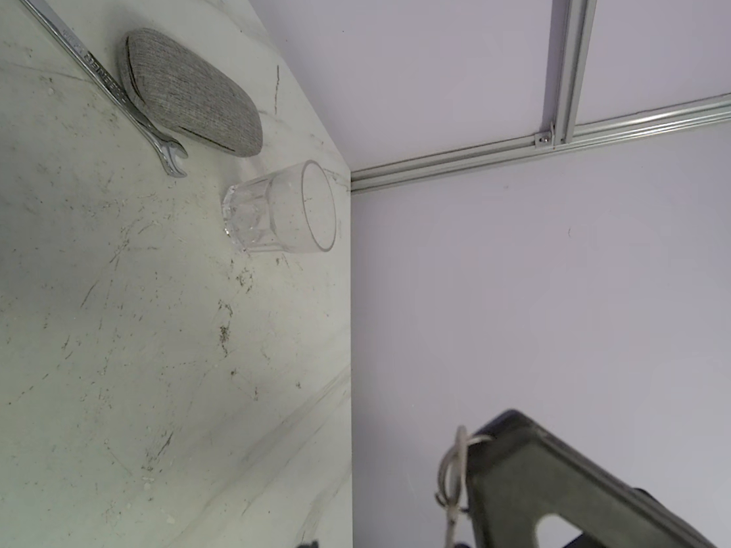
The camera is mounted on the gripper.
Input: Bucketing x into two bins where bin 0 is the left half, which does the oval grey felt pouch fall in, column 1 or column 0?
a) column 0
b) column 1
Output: a
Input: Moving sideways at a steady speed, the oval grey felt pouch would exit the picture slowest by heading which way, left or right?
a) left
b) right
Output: b
